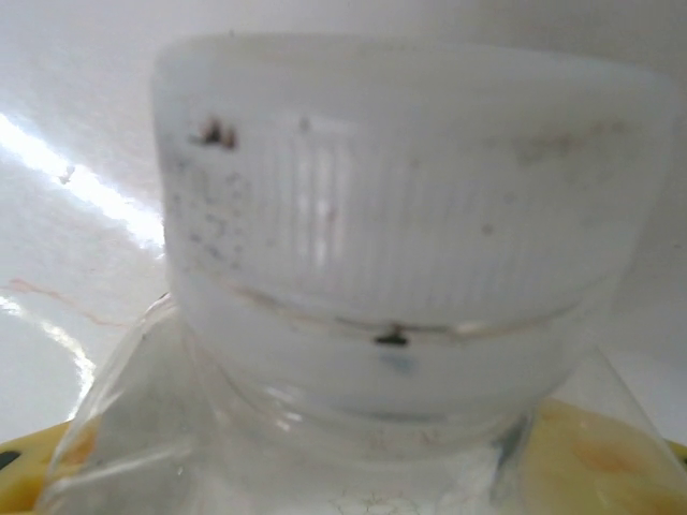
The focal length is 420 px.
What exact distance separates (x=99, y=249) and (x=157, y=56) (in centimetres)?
4.7

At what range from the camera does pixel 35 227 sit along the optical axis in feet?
0.32

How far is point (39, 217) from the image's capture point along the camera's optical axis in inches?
3.83

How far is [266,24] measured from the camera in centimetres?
7.8

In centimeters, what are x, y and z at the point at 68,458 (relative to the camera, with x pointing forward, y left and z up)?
(6.1, 4.0, -2.9)

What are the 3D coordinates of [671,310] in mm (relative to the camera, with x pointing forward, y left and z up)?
(100, -79, -13)

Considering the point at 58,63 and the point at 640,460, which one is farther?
the point at 58,63

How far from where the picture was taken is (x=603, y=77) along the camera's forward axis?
0.213 ft

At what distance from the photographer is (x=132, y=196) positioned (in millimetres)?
94

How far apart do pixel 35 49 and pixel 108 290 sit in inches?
2.13

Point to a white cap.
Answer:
(408, 204)

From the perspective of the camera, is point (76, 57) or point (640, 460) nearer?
point (640, 460)

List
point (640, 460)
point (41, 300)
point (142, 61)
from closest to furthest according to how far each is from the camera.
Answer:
point (640, 460), point (142, 61), point (41, 300)

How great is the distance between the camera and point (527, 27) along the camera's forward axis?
7.6cm

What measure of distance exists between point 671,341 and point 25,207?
15.8cm

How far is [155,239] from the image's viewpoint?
0.10m

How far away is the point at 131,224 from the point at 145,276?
0.044ft

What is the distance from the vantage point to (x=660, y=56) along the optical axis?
0.08 metres
